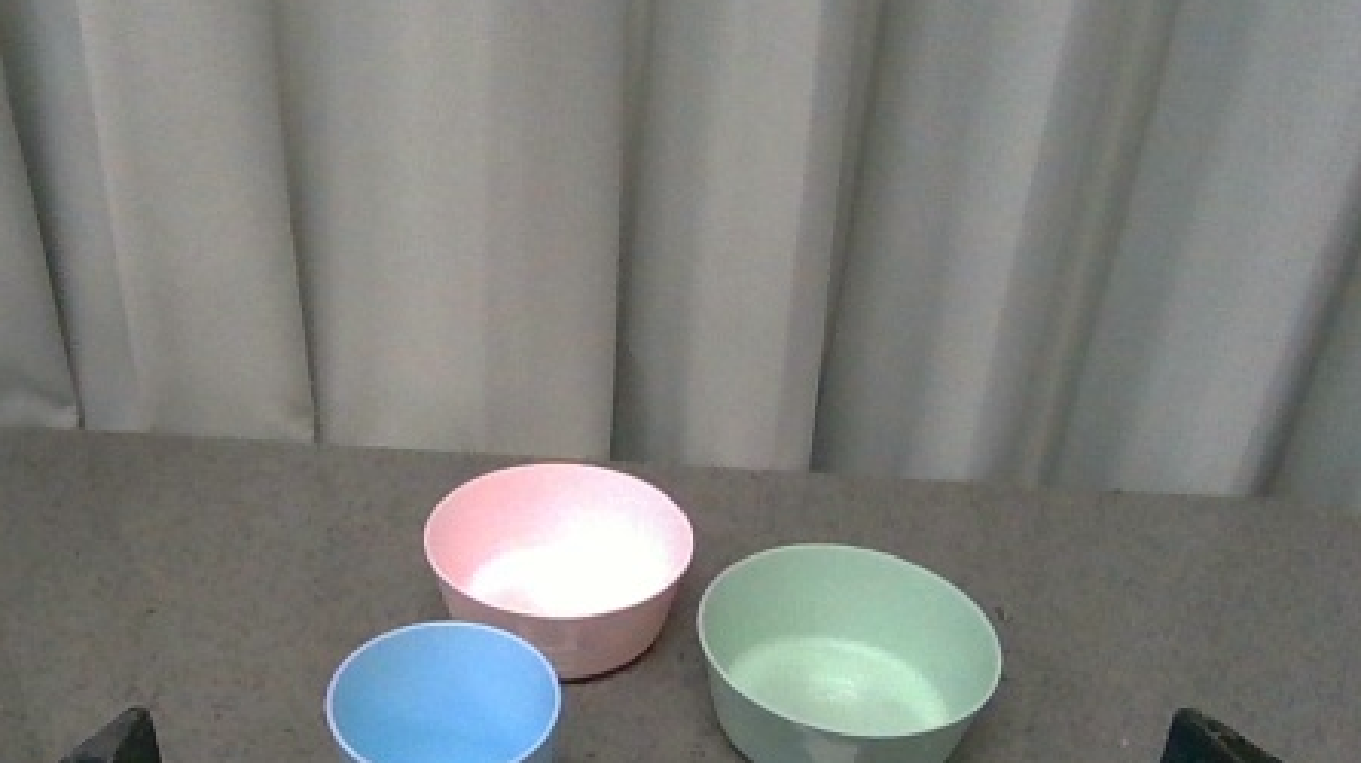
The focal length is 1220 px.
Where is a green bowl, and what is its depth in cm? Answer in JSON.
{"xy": [855, 666], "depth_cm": 53.2}
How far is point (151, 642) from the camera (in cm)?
55.0
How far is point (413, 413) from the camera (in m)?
0.705
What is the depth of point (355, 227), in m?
0.652
